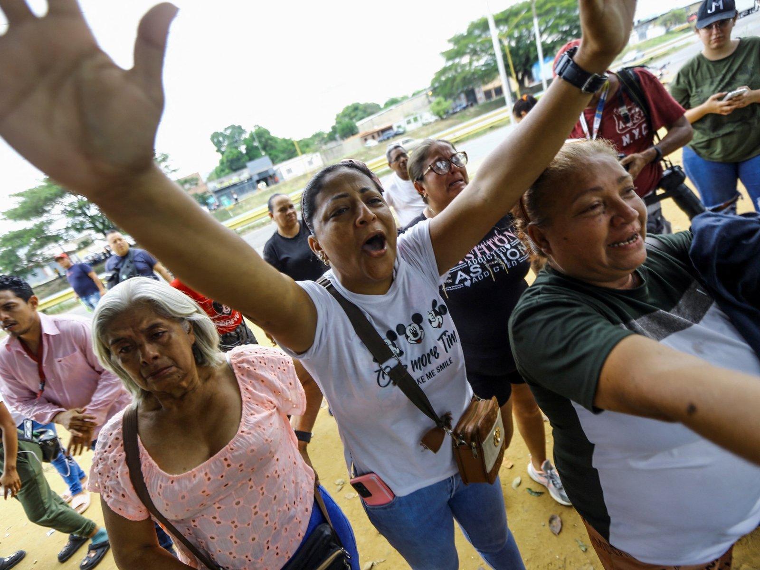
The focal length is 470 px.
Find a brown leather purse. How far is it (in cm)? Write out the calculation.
Position in the image: (469, 427)
Edge pixels: (317, 281), (498, 474)
Span in the image = sqrt((498 - 317)^2 + (474 - 281)^2) = 265 px
Actual span: about 60.1 cm
Depth = focal length * actual span / span in the image = 470 * 60.1 / 265 = 106.6 cm
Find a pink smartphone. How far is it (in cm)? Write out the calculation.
Position in the image: (372, 489)
Edge pixels: (353, 478), (391, 500)
Span in the image = sqrt((391 - 353)^2 + (500 - 478)^2) = 44 px
Actual span: about 10.1 cm
Depth = focal length * actual span / span in the image = 470 * 10.1 / 44 = 107.9 cm
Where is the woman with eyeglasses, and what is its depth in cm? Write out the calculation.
Position in the image: (486, 306)
Edge pixels: (435, 141), (556, 500)
Span in the image = sqrt((556 - 435)^2 + (500 - 141)^2) = 379 px
Actual span: about 126.1 cm
Depth = focal length * actual span / span in the image = 470 * 126.1 / 379 = 156.4 cm
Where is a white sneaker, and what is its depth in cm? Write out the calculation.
Position in the image: (549, 481)
Edge pixels: (532, 461), (571, 505)
Span in the image = sqrt((571 - 532)^2 + (505 - 461)^2) = 59 px
Actual span: about 22.4 cm
Depth = focal length * actual span / span in the image = 470 * 22.4 / 59 = 178.4 cm
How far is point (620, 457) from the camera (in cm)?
87.5
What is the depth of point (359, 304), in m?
1.025
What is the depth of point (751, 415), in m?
0.614
